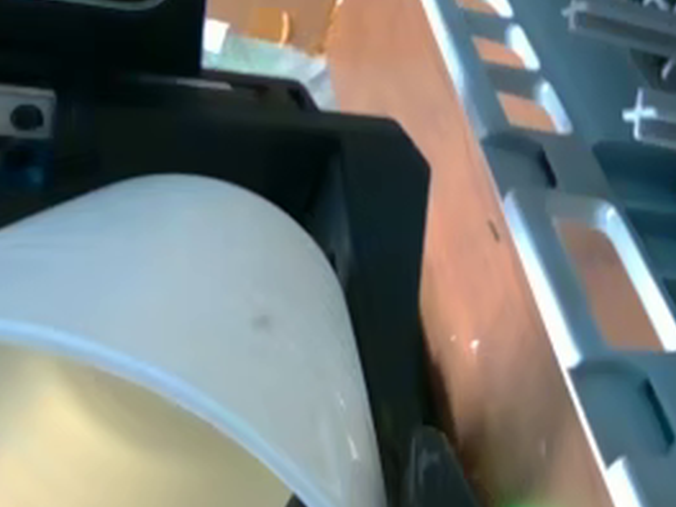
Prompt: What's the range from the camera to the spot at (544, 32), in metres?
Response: 0.351 metres.

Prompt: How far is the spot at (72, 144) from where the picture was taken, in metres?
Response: 0.145 metres.

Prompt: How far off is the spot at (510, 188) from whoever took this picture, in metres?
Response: 0.271 metres.

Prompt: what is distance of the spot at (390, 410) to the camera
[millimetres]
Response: 126 millimetres.

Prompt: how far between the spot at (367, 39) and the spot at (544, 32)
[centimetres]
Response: 39.7 centimetres.

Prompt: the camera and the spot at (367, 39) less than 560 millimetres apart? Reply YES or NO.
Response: NO.

